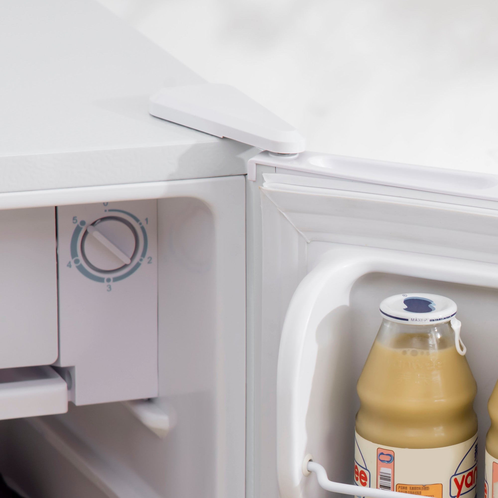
The bottle cap located at 417,309 or the control panel located at 108,299, farther from camera?
Answer: The control panel is farther.
how far between the white plastic hinge cover located at 226,116 and the thermostat dial located at 109,244
Answer: Just about 10.7 cm.
Can you tell how far the white plastic hinge cover located at 226,116 is from the camera?
Answer: Estimated at 57.9 cm.
